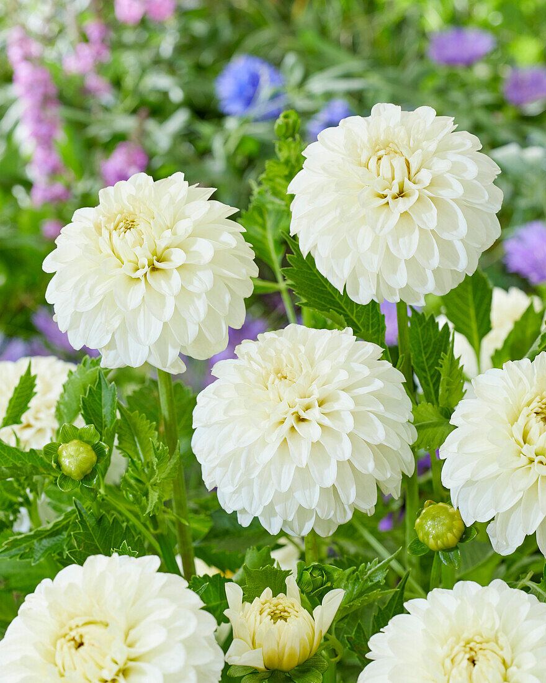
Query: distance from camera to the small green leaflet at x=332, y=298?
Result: The estimated depth of the small green leaflet at x=332, y=298 from the camera is 50.9 centimeters.
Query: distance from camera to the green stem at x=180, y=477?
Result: The estimated depth of the green stem at x=180, y=477 from the camera is 51.6 centimeters.
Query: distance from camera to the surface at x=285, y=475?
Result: The estimated depth of the surface at x=285, y=475 from the camera is 43.9 centimeters.
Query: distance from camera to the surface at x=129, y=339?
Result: The estimated depth of the surface at x=129, y=339 from the camera is 45.9 centimeters.
